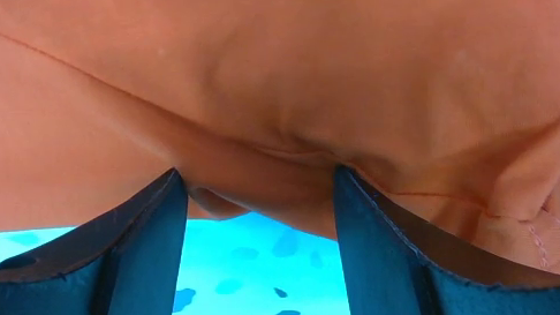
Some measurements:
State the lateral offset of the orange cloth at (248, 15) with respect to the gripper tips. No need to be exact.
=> 3mm to the left
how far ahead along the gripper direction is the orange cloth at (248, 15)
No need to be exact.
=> 27mm
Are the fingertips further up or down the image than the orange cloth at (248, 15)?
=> down
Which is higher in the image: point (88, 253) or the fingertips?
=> the fingertips
